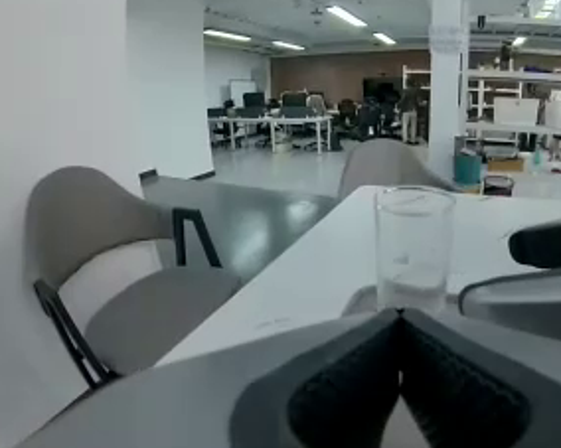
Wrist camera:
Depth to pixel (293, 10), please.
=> About 4.46 metres.
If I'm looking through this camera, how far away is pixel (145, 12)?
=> About 3.48 metres.
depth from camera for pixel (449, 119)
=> About 1.85 metres.
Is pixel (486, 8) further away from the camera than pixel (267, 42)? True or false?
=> False.
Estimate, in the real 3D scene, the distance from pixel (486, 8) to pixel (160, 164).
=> About 5.53 metres.
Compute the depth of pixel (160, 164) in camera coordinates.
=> About 4.28 metres.
